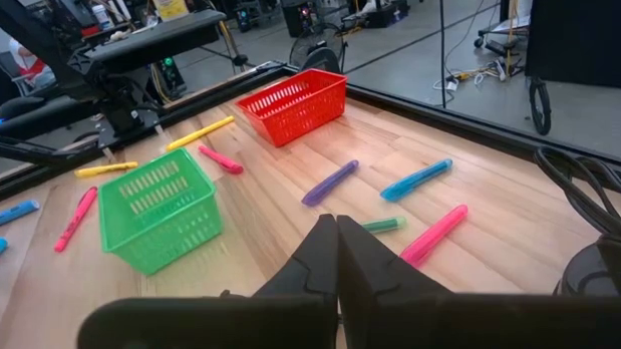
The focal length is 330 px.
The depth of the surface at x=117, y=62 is 85.6 cm.
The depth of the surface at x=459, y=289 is 23.5 cm.
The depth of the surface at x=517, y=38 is 258.4 cm.
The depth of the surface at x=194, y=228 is 31.7 cm.
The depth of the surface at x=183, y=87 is 429.0 cm.
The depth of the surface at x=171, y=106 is 74.2 cm.
